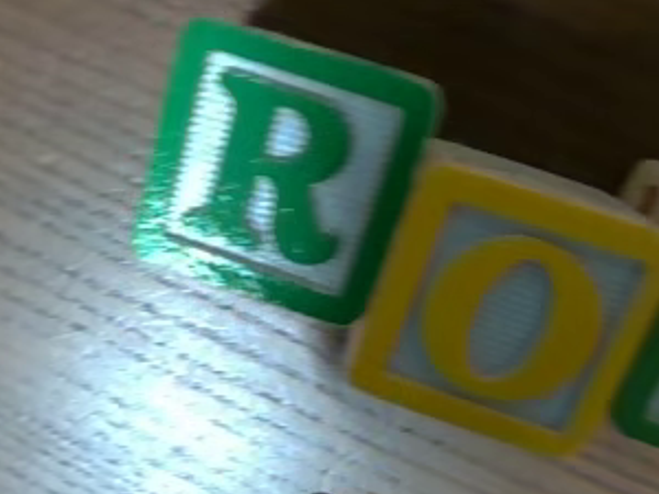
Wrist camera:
**Question:** Please work out how wide the green block at (295, 124) is. Roughly is fine.
**Answer:** 3 cm

**Question:** i need the depth for the yellow-framed cube at (530, 266)
Roughly is fine.
**Answer:** 8 cm

**Question:** how far away is the green block at (295, 124) from the camera in this shot
Roughly is fine.
**Answer:** 8 cm

**Question:** So how far is the green block at (295, 124) from the yellow-framed cube at (530, 266)? Roughly is fine.
**Answer:** 3 cm

